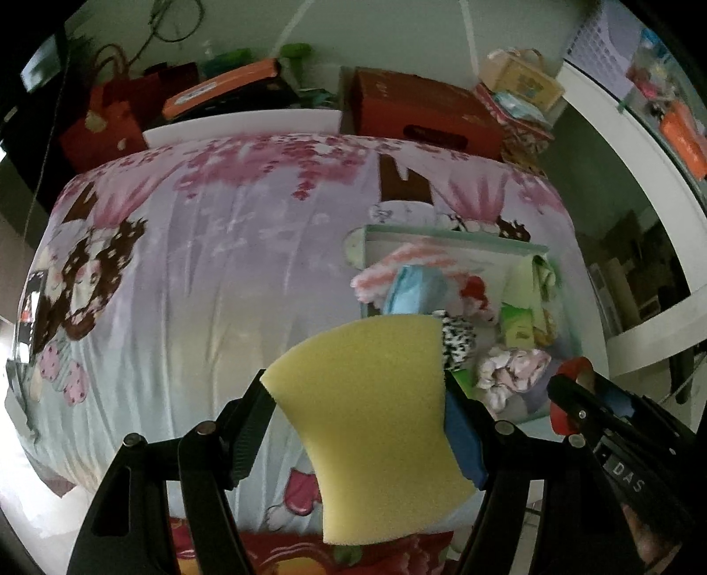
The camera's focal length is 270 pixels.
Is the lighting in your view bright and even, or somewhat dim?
The lighting is somewhat dim, with darker areas around the edges.
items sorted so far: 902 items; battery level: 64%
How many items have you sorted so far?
I have sorted 902 items so far.
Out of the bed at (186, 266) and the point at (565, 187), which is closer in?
bed at (186, 266)
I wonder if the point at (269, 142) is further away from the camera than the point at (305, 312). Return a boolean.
True
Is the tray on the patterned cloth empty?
No, the tray has several soft, colourful items in it.
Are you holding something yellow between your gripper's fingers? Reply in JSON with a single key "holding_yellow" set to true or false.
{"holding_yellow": true}
